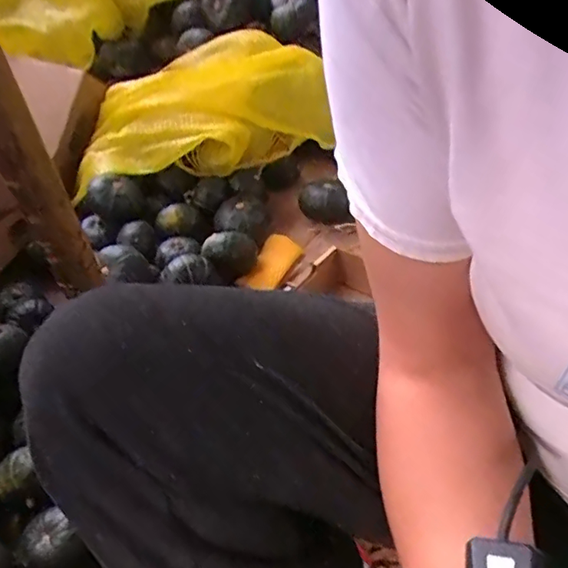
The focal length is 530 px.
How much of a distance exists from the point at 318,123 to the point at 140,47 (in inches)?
16.32

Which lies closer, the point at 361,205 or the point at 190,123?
the point at 361,205

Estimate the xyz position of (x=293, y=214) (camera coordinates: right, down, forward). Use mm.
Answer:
(17, -123, 940)

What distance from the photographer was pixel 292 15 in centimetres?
103.0

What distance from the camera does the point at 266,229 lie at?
2.991ft

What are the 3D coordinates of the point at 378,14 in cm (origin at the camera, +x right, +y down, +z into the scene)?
(3.5, -10.1, 19.9)

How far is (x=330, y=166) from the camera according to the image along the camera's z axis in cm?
100.2

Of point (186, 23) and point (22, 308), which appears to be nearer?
point (22, 308)

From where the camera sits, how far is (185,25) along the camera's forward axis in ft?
3.68

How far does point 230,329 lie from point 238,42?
0.84 metres

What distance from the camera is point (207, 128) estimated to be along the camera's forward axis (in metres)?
0.93

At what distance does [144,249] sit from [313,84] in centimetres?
44.6

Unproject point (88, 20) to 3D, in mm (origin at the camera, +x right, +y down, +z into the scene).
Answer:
(-368, -497, 1003)

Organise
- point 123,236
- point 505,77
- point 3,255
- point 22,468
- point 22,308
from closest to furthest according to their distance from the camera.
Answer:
point 505,77, point 22,468, point 22,308, point 123,236, point 3,255

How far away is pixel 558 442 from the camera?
31.5 centimetres

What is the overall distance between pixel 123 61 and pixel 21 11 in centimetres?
19.5

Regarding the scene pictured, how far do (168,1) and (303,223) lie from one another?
616mm

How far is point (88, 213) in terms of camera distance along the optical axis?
0.93 m

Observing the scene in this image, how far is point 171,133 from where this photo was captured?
93.0cm

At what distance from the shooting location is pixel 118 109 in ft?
3.22

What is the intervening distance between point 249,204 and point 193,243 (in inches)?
4.59

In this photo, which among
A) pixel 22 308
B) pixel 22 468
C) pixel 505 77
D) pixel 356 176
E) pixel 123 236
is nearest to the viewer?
pixel 505 77

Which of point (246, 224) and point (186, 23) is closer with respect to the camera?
point (246, 224)
